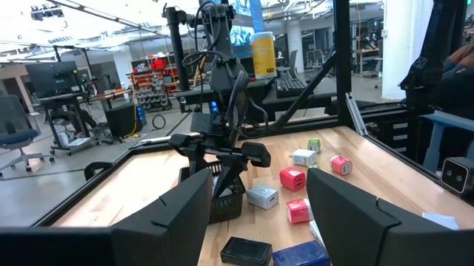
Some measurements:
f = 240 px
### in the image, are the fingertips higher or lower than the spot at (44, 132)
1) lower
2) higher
1) lower

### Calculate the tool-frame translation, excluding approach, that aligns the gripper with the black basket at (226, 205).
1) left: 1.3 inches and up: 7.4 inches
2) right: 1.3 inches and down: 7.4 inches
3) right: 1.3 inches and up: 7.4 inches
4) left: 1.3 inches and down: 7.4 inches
4) left: 1.3 inches and down: 7.4 inches

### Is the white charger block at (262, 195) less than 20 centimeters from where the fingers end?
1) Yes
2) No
2) No

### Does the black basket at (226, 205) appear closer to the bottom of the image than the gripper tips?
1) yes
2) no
1) yes

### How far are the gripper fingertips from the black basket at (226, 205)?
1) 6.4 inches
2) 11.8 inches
2) 11.8 inches

